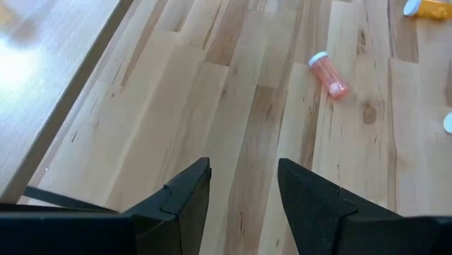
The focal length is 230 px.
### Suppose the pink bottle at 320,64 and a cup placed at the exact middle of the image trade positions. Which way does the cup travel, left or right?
Right.

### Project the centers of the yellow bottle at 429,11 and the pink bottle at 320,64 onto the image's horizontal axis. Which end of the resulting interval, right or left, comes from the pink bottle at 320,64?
Left.

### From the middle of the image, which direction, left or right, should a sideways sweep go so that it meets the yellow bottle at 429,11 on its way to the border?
Right.

